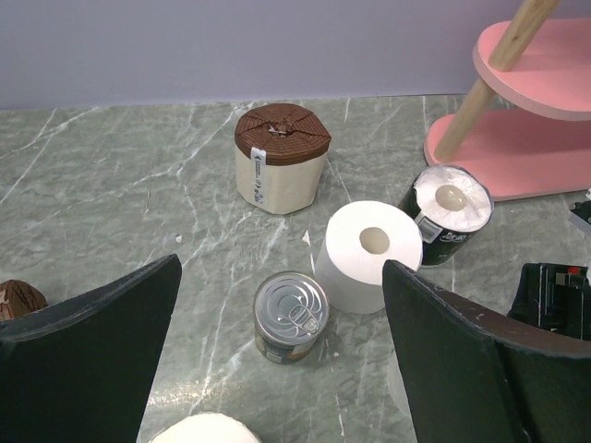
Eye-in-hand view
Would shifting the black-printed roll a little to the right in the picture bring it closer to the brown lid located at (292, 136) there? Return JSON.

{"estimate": "no"}

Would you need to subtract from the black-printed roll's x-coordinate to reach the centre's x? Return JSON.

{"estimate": "yes"}

